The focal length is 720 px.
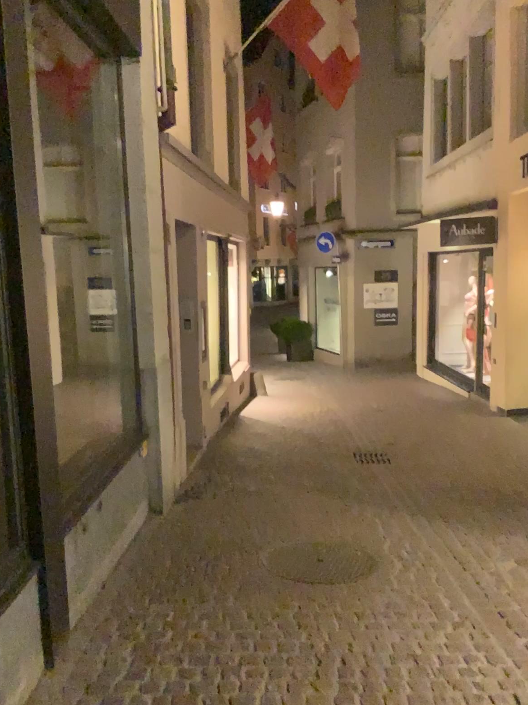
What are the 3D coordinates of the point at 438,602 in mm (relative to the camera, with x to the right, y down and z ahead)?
(898, 1287, 3679)

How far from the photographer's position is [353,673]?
2.95 meters

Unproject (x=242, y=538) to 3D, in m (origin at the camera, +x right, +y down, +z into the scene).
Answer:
(-0.14, 1.22, 4.72)

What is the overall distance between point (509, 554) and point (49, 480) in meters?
2.81

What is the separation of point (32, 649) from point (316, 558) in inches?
74.4

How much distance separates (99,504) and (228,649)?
4.09 ft

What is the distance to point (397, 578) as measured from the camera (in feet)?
13.2

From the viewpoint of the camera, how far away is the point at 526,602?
3.63 meters

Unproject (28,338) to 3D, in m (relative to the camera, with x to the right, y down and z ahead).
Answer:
(-0.92, -0.05, 2.86)

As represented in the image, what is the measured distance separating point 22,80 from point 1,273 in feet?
2.44

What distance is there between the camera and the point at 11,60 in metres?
2.78

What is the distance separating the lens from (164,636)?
10.9ft

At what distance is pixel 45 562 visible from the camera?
2.96 m

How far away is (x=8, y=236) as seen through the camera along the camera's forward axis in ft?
9.24

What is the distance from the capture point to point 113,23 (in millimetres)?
4244

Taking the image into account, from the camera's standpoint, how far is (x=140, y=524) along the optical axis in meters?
4.92
